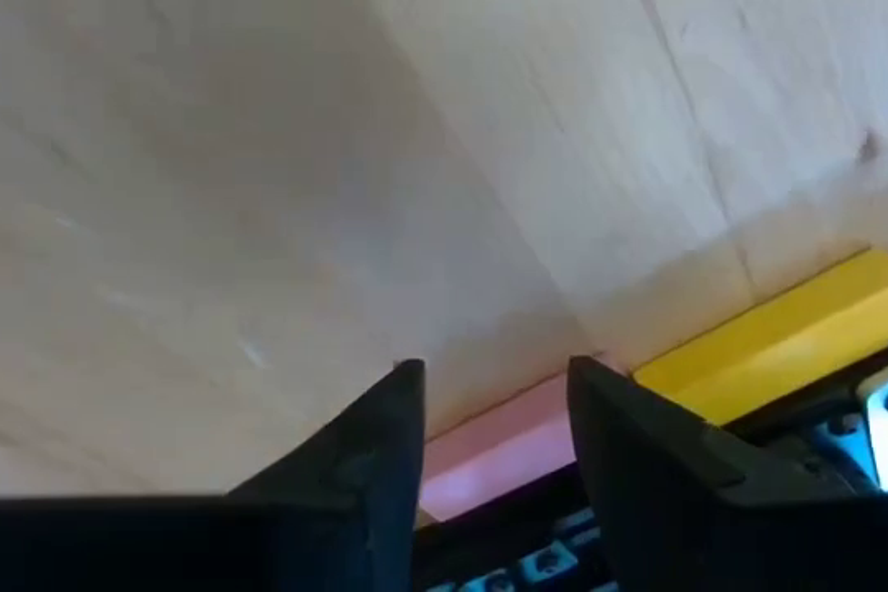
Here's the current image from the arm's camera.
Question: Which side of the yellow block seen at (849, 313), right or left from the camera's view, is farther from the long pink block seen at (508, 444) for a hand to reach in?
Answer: right

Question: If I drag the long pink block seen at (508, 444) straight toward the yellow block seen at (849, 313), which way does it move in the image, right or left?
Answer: right

